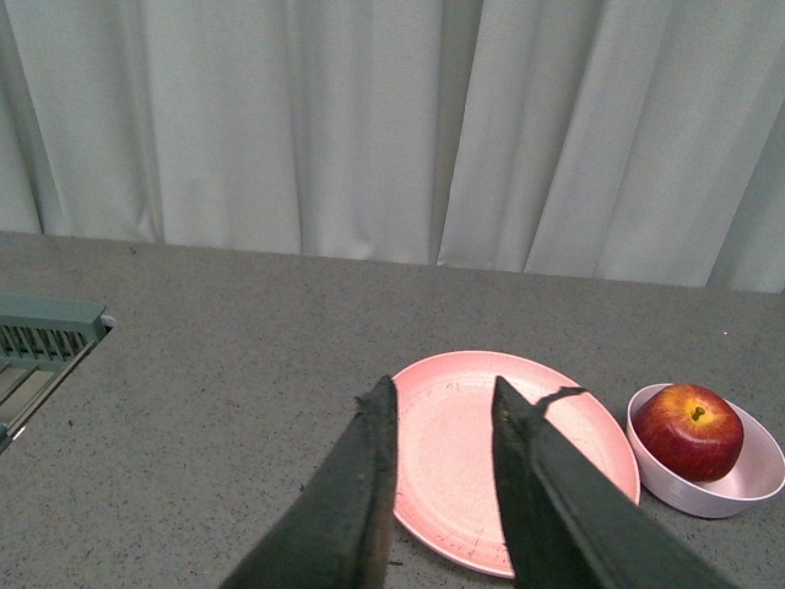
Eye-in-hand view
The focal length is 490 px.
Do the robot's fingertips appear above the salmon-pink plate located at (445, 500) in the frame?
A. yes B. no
A. yes
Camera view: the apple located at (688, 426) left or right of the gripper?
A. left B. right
B. right
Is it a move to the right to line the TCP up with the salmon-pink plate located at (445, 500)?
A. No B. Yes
B. Yes
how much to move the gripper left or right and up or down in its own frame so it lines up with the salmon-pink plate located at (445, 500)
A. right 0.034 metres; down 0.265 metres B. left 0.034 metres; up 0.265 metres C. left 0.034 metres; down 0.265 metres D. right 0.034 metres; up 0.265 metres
A. right 0.034 metres; down 0.265 metres
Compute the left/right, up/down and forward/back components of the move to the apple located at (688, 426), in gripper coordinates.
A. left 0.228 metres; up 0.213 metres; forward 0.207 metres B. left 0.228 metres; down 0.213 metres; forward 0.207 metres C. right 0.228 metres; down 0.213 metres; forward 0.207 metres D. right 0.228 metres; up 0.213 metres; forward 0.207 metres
C. right 0.228 metres; down 0.213 metres; forward 0.207 metres
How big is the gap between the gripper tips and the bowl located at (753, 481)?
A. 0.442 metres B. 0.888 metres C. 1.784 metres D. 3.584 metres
A. 0.442 metres
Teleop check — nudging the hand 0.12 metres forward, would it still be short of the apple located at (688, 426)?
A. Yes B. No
A. Yes
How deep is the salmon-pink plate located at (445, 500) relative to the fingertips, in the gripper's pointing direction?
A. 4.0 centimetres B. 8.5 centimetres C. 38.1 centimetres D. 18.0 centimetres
D. 18.0 centimetres
